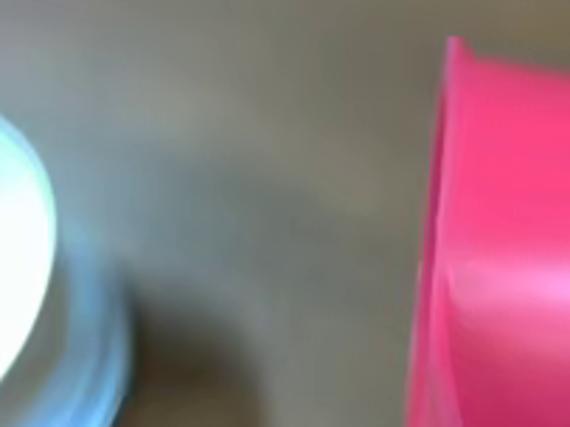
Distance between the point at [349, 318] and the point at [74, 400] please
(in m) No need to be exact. Approx. 0.12 meters
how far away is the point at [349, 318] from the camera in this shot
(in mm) Approx. 433 millimeters
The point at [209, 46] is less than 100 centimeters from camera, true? Yes
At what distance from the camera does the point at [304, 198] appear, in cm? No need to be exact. Approx. 47 centimeters
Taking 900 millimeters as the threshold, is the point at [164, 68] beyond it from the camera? No
